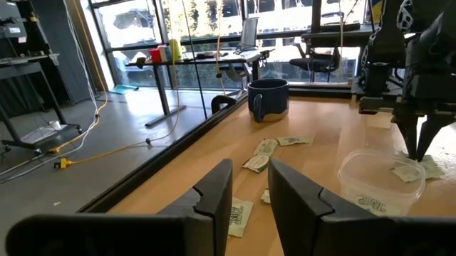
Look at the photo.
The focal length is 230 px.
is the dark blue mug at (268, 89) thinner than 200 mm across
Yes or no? yes
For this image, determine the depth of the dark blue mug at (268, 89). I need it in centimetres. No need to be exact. 55
